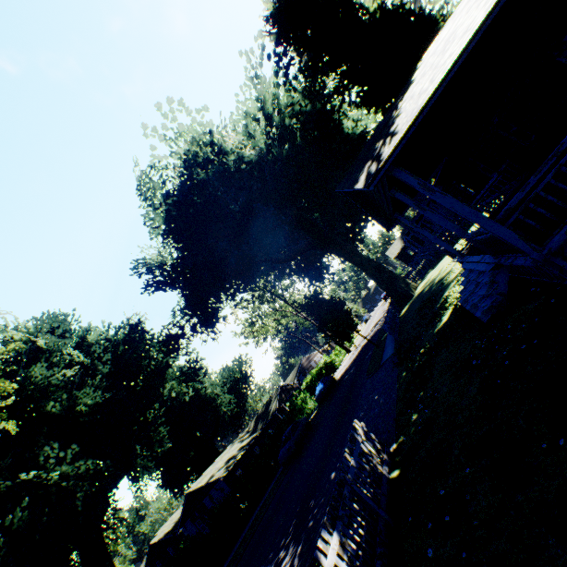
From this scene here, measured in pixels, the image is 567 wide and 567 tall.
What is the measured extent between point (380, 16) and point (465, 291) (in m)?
15.5

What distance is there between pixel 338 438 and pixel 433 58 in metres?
15.6

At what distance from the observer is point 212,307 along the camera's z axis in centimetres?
3162

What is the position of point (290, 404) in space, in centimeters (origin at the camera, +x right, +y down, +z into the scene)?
(133, 2408, 5943)

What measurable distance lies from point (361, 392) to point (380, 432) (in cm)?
808

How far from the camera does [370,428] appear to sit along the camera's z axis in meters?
11.3

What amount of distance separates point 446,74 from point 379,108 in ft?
54.1

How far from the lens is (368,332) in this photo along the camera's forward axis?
46378 mm

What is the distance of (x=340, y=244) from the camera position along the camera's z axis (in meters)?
32.7

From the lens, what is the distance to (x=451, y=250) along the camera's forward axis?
1279 centimetres

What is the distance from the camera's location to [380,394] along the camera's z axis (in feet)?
44.6

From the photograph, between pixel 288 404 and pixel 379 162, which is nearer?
pixel 379 162

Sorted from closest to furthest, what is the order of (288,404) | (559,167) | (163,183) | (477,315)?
(559,167) < (477,315) < (163,183) < (288,404)

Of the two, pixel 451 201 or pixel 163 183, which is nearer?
pixel 451 201

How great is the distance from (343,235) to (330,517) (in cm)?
3435

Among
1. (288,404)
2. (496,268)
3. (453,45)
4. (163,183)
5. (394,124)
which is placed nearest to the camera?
(453,45)

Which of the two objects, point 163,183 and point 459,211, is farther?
point 163,183

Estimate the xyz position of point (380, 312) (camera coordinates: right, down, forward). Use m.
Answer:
(18.87, 5.68, 58.27)

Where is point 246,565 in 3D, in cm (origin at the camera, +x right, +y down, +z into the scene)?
(-170, 1273, 1348)

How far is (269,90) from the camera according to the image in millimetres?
18862

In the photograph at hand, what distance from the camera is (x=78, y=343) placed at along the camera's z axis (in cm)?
2800

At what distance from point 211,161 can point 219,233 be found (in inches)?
262

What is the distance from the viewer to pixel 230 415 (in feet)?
171
